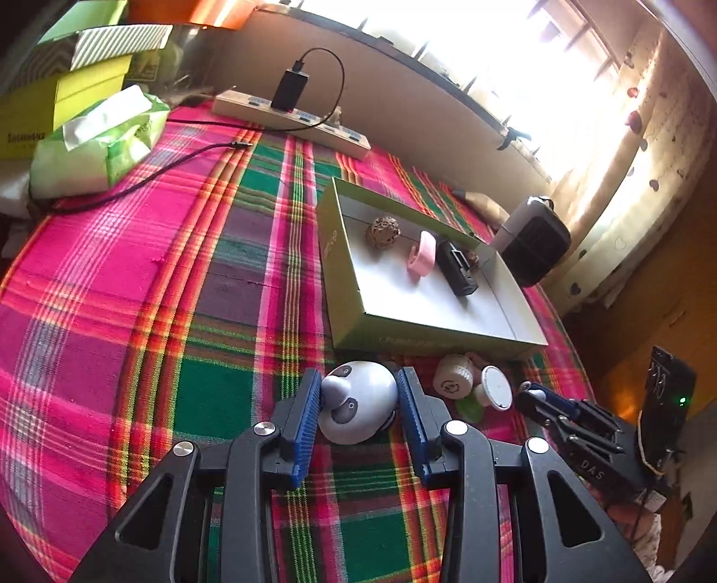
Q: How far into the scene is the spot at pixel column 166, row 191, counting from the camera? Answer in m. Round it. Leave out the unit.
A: 0.16
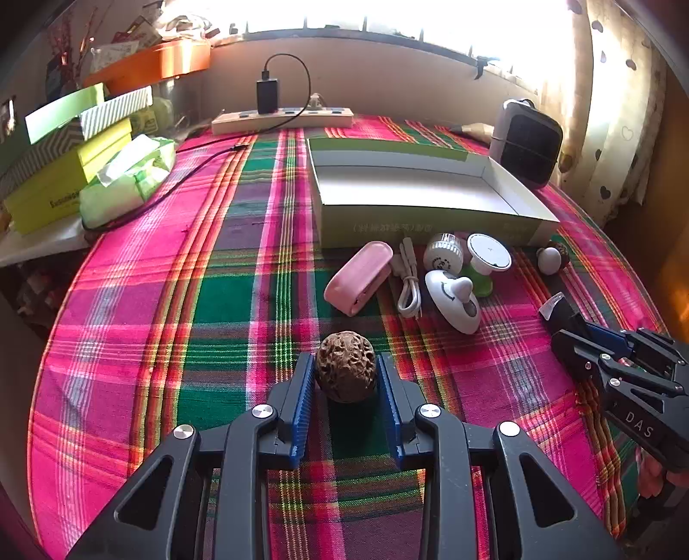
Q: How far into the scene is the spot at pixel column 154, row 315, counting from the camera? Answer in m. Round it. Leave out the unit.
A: 0.14
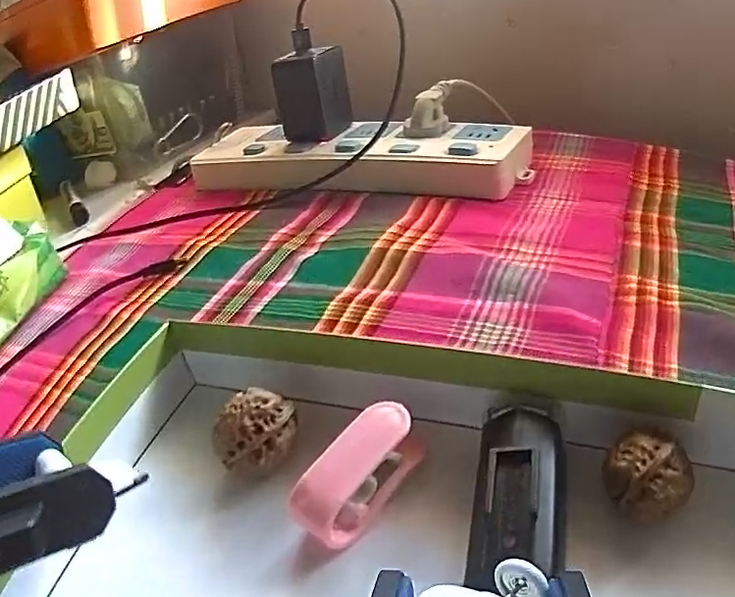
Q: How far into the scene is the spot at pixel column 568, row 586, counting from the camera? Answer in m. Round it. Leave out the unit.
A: 0.10
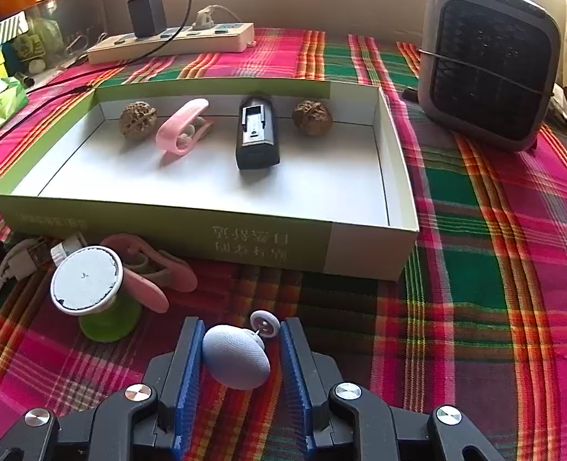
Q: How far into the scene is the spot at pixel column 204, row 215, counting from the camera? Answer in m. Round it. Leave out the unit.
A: 0.14
